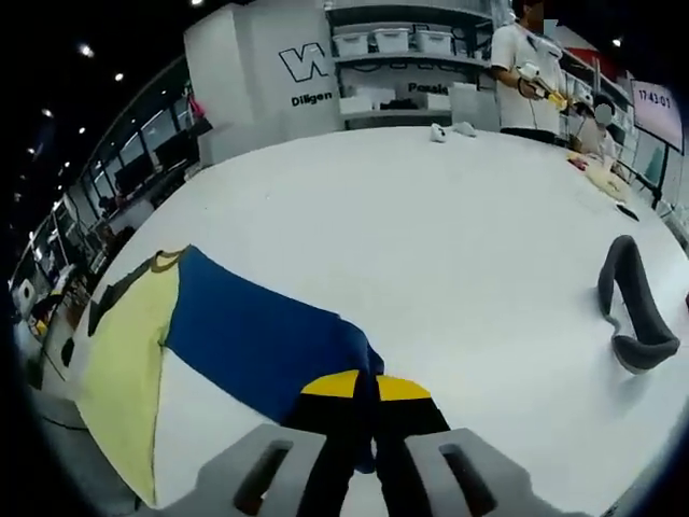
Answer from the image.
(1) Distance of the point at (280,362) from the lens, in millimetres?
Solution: about 183 mm
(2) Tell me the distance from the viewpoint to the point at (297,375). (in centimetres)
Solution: about 17.1 cm
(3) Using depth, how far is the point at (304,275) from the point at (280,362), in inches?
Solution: about 4.5 in
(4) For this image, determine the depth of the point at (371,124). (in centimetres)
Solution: about 203.4 cm
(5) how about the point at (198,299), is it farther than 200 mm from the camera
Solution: yep
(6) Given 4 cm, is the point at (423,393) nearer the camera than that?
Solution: nope
